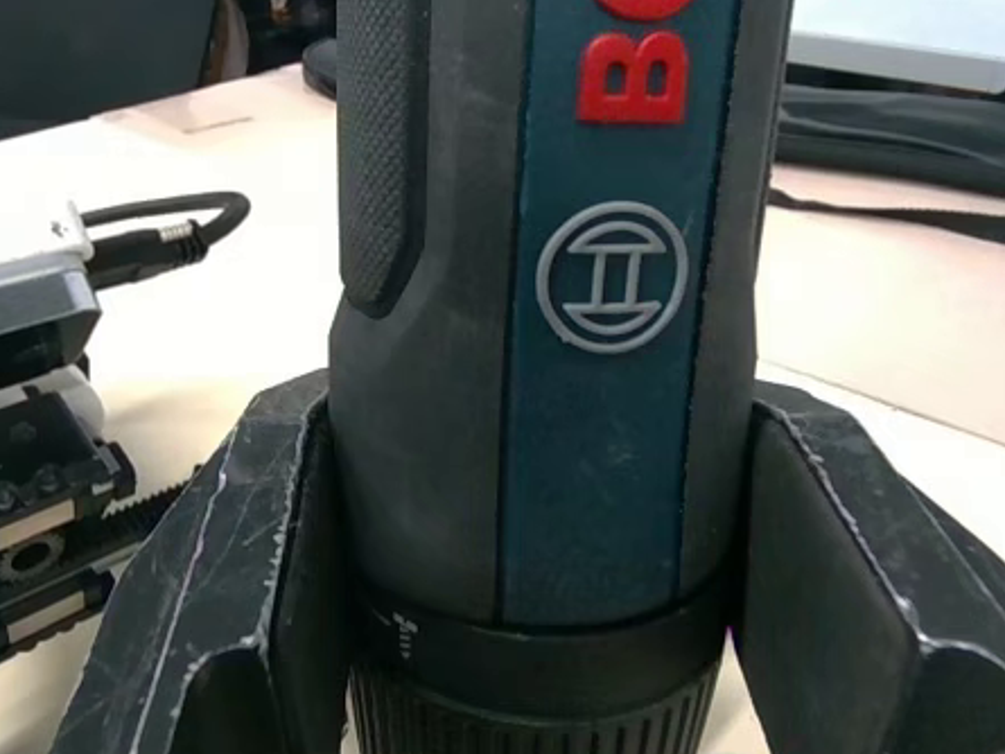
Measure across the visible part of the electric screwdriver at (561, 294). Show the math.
Real size ~ 3.2 cm
Opposite edges: (343, 289), (749, 300)
Size in pixels = sqrt((749 - 343)**2 + (300 - 289)**2) = 406 px
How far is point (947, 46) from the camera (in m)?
0.750
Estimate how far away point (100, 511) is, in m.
0.213
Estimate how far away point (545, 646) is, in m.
0.073
